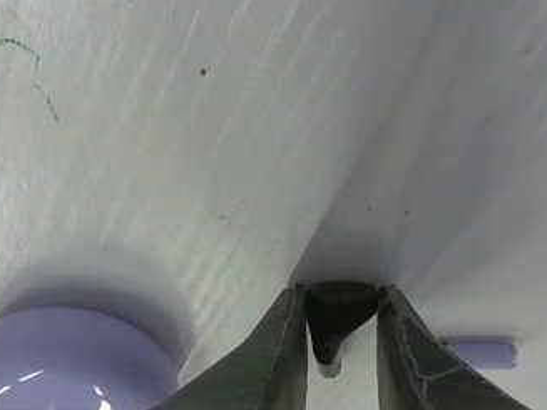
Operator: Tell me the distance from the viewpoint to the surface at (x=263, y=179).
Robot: The z-distance from the camera to the surface at (x=263, y=179) is 13.0 centimetres.
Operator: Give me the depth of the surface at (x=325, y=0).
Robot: The photo places the surface at (x=325, y=0) at a depth of 10.7 centimetres.
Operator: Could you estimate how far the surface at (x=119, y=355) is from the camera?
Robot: From the look of it, the surface at (x=119, y=355) is 14.5 centimetres from the camera.
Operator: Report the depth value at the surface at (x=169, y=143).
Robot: The camera is separated from the surface at (x=169, y=143) by 12.6 centimetres.
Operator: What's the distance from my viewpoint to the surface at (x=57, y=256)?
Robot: The range from the camera to the surface at (x=57, y=256) is 14.5 centimetres.
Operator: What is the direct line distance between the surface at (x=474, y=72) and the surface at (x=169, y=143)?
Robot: distance from the surface at (x=474, y=72) to the surface at (x=169, y=143) is roughly 5.7 centimetres
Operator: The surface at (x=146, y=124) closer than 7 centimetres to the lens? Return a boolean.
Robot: False
